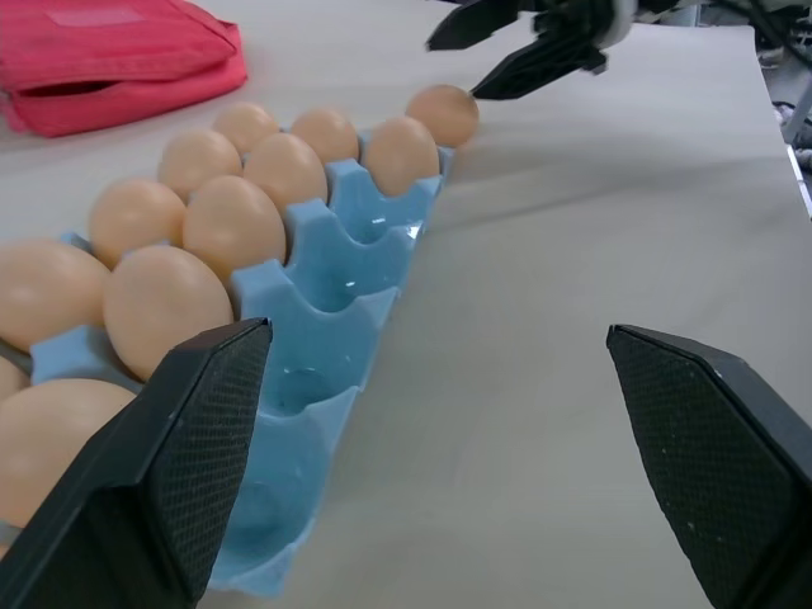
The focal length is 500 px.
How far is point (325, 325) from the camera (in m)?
0.186
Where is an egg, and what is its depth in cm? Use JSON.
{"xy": [401, 155], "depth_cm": 26.6}
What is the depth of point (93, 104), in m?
0.371
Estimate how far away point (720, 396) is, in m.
0.068
